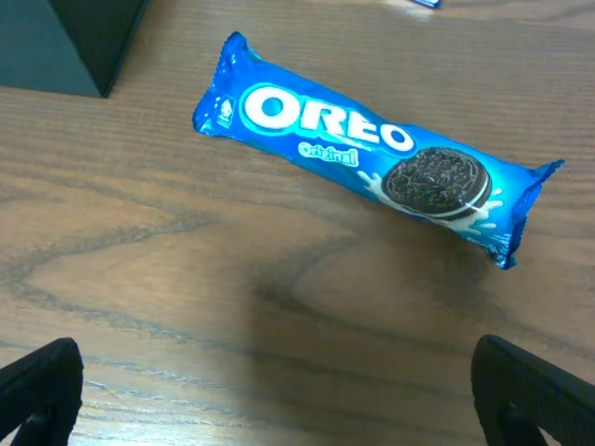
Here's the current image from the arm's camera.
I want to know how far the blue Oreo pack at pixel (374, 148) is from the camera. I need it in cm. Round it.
19 centimetres or so.
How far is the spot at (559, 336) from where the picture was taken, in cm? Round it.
Approximately 21 centimetres.
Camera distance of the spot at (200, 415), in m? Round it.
Somewhere near 0.18 metres.
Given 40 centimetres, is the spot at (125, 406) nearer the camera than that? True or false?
true
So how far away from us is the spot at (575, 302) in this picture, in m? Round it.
Close to 0.21 metres.
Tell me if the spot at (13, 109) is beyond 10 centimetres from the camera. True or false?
true
